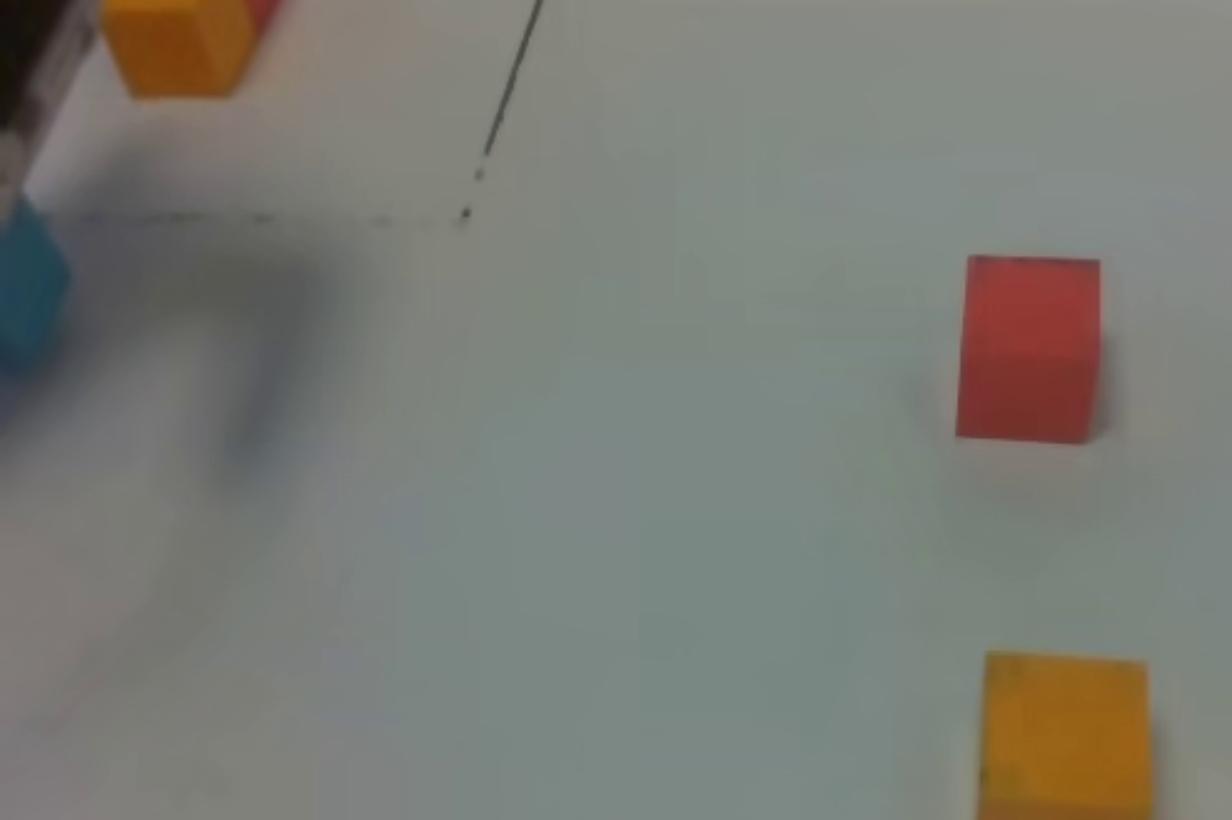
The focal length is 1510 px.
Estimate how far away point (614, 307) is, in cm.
50.4
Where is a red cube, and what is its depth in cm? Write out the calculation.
Location: (1026, 345)
Opposite edges: (1026, 439), (1036, 257)
Apparent size = sqrt((1036 - 1026)^2 + (439 - 257)^2) = 182 px
Physical size ≈ 5.4 cm
Distance = focal length * physical size / apparent size = 1510 * 5.4 / 182 = 44.8 cm
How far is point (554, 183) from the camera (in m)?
0.544
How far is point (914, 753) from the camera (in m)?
0.398
